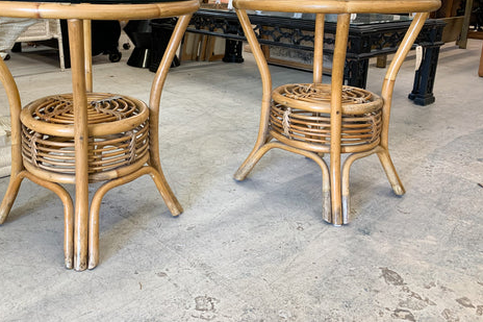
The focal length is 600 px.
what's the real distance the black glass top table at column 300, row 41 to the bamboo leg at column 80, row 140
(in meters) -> 1.39 meters.
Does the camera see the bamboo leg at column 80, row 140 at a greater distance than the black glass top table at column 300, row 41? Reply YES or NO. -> NO.
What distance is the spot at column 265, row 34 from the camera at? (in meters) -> 2.57 meters.
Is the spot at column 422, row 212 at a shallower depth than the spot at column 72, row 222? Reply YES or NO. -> NO.
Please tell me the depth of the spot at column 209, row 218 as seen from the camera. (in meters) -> 1.49 meters.
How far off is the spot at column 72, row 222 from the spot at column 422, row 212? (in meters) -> 0.88 meters.
